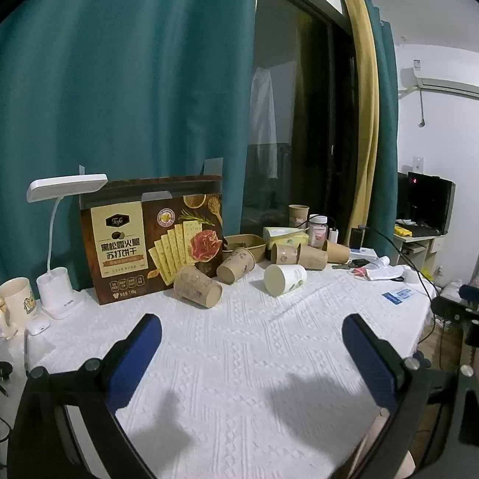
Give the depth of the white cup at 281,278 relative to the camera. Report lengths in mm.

483mm

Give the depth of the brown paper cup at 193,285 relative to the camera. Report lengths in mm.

440mm

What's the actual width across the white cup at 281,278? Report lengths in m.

0.061m

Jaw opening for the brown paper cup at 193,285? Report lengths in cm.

6.0cm

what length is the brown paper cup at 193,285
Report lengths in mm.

101mm

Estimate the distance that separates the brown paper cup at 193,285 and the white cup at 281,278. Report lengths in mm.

186mm

